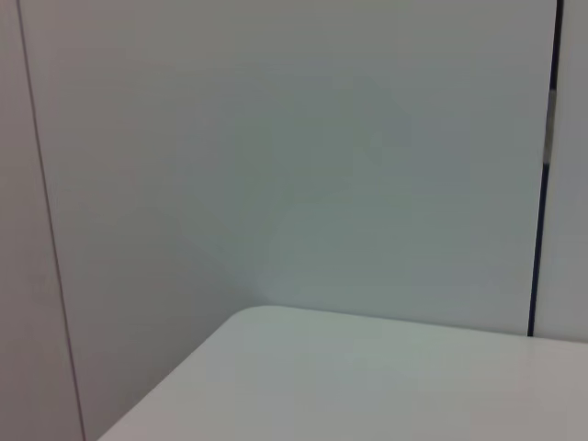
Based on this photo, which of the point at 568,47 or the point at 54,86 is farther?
the point at 54,86

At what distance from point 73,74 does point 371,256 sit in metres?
0.282

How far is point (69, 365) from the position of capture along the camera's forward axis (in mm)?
562

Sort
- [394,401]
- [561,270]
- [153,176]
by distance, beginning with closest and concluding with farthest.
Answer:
[394,401] → [561,270] → [153,176]

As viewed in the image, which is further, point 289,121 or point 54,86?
point 54,86

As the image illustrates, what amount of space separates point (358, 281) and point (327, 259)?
29 mm

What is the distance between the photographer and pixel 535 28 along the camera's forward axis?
1.083 feet

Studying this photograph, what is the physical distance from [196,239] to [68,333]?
0.190 meters

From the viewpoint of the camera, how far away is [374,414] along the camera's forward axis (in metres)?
0.305

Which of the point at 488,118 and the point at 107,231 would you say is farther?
the point at 107,231

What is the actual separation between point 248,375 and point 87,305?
243 mm

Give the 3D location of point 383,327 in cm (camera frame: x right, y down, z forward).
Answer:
(6.9, 7.6, 40.7)

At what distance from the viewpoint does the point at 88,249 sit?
1.668 feet

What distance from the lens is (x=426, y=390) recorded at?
327 millimetres

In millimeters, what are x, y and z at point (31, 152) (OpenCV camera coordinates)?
(-226, -63, 499)

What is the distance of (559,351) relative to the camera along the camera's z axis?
0.361 meters

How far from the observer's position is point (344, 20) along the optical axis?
368mm

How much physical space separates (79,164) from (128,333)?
0.524 feet

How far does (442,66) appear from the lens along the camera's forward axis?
1.164 ft

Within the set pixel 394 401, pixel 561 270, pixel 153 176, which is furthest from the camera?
pixel 153 176

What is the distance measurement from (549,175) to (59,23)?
0.382 metres

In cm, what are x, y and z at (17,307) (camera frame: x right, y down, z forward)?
(-26.9, 8.4, 56.5)

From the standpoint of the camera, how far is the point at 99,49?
444 millimetres
